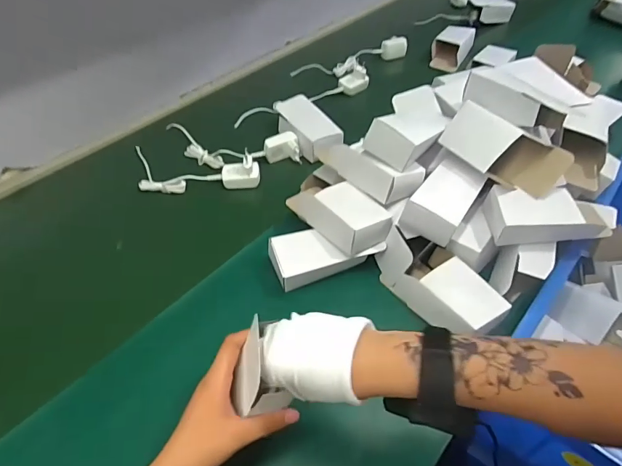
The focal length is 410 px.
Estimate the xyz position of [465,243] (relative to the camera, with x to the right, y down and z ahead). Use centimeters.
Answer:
(19.1, 1.3, 50.9)

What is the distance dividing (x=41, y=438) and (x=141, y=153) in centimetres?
48.6

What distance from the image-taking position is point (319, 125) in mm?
752

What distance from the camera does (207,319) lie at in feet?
1.660

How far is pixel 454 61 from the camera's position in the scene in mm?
961

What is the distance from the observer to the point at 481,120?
527mm

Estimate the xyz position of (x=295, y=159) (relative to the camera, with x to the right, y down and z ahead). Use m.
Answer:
(-0.027, -0.130, 0.724)

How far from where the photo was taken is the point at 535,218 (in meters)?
0.486

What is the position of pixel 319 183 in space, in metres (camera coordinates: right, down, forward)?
(0.013, -0.075, 0.625)

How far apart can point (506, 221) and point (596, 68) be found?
2.761 ft

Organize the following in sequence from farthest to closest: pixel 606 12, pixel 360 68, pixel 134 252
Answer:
1. pixel 606 12
2. pixel 360 68
3. pixel 134 252

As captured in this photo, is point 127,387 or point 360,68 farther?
point 360,68

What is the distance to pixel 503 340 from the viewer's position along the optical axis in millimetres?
303

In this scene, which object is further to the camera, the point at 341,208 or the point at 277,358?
the point at 341,208

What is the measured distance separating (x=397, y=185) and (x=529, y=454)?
1.170ft

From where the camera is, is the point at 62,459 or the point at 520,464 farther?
the point at 520,464

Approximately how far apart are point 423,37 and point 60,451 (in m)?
1.055

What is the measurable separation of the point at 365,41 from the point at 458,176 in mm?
651

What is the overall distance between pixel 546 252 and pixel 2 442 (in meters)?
0.633

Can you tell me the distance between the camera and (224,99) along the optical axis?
34.00 inches

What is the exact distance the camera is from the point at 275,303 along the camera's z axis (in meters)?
0.525

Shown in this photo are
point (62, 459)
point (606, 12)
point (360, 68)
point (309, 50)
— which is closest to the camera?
point (62, 459)

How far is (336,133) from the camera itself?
0.730m
